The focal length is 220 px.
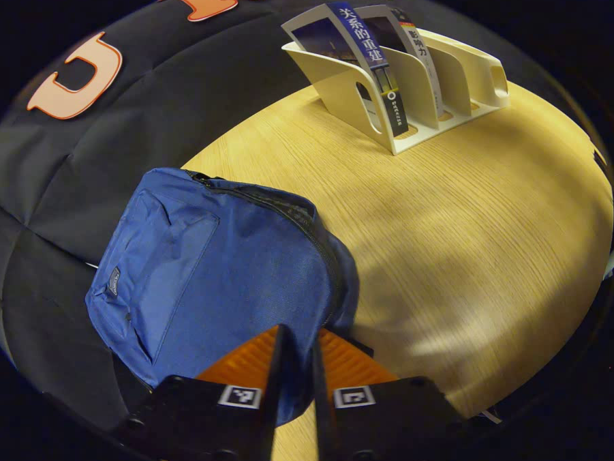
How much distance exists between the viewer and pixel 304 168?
0.318 metres

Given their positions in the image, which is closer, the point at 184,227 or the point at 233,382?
the point at 233,382

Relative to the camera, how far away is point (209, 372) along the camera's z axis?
75 mm

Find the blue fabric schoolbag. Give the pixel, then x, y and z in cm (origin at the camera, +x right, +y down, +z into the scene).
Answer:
(211,263), at (-9.1, 3.5, 19.2)

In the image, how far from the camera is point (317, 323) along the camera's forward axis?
0.129 metres

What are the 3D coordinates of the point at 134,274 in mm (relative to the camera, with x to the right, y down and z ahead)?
(-243, 68, 231)

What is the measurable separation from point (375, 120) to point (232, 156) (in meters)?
0.317

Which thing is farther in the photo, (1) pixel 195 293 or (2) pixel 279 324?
(1) pixel 195 293

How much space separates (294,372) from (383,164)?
273 millimetres

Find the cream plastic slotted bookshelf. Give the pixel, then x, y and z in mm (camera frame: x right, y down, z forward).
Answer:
(406, 91), at (140, -216, 217)

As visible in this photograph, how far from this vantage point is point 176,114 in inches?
16.37

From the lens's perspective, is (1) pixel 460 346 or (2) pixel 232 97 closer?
(1) pixel 460 346

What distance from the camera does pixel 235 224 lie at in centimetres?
20.2

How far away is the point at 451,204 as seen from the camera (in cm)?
19.9

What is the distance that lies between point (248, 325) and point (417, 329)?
144mm

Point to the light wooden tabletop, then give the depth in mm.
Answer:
[470, 215], 183 mm

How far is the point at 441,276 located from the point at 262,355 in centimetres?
16.7

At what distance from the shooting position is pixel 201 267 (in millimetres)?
195

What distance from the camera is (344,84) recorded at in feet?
0.680

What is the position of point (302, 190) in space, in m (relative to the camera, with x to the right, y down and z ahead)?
(-0.005, -0.062, 0.293)
